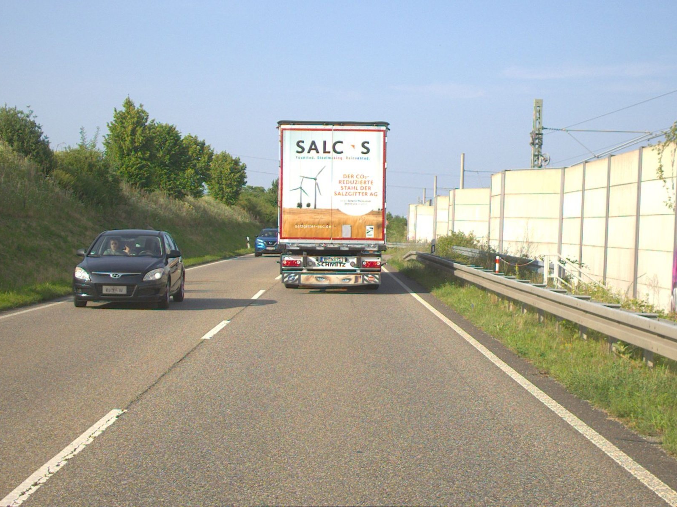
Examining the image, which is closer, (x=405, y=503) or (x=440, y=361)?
(x=405, y=503)

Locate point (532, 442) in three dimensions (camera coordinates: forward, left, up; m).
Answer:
(10.48, -1.40, -1.36)

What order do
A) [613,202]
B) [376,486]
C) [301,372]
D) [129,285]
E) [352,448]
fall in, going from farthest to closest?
[613,202] → [129,285] → [301,372] → [352,448] → [376,486]

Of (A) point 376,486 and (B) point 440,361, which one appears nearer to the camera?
(A) point 376,486

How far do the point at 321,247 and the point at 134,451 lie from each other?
77.3 ft

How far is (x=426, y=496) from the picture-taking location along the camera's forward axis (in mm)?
8243

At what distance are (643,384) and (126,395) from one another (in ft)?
15.2

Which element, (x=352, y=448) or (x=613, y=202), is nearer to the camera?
(x=352, y=448)

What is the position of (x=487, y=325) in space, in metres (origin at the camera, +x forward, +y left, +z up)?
(22.54, -2.32, -1.12)

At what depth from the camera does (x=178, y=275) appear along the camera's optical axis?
27693 millimetres

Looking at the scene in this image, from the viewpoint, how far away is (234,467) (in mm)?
9165

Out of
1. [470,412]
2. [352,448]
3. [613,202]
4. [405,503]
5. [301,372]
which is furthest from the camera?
[613,202]

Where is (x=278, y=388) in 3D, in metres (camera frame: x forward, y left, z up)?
(13.49, 0.56, -1.25)

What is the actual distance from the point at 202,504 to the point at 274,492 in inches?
18.7

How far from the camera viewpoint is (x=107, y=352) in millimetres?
16940

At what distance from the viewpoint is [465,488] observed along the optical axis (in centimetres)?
847

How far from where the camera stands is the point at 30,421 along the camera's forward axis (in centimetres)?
1098

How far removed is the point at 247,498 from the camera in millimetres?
8040

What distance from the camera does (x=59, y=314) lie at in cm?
2376

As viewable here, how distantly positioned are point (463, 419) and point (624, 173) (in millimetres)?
37358

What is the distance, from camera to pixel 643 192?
44.6 meters

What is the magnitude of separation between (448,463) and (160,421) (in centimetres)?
276

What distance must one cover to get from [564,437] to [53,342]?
30.6ft
